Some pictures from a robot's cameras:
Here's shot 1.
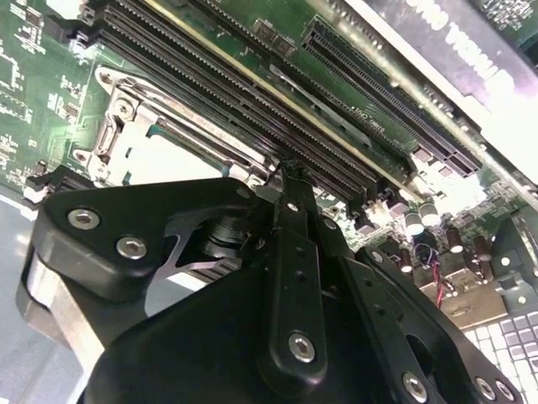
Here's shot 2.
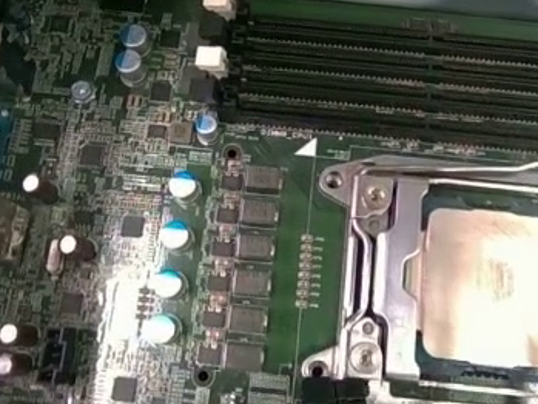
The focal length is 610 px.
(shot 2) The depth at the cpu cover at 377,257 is 17.7 centimetres.
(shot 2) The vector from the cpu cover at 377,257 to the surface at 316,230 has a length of 2.0 centimetres.
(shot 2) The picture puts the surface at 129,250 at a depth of 18.4 centimetres.
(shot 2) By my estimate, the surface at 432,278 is 17.4 centimetres from the camera.
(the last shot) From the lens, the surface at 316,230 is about 18.4 centimetres away.
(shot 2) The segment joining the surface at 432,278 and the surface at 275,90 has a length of 7.4 centimetres.
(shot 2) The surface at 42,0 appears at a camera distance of 20.3 centimetres.
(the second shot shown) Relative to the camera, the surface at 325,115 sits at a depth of 19.0 centimetres.
